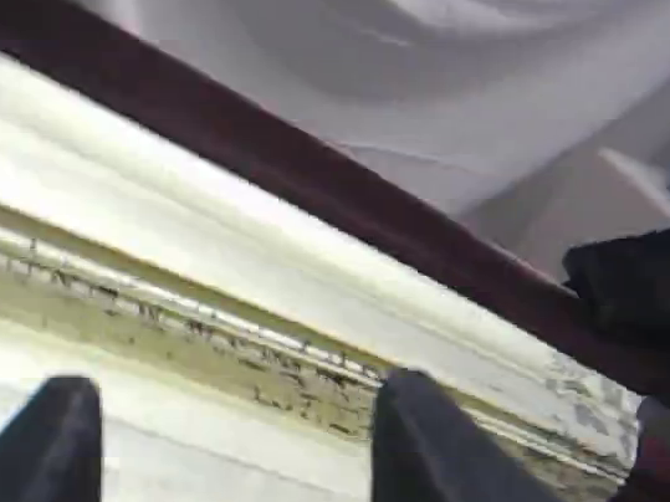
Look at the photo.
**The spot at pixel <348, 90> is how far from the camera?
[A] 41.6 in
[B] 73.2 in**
B

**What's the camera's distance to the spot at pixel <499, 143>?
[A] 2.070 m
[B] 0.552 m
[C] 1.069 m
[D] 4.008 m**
A

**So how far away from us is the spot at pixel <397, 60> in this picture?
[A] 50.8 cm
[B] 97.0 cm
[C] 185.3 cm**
C

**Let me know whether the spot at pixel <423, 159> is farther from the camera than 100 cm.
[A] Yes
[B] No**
A

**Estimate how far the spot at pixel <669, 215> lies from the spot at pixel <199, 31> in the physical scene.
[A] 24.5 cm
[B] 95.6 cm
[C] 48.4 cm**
B

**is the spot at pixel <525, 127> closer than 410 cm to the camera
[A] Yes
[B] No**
A

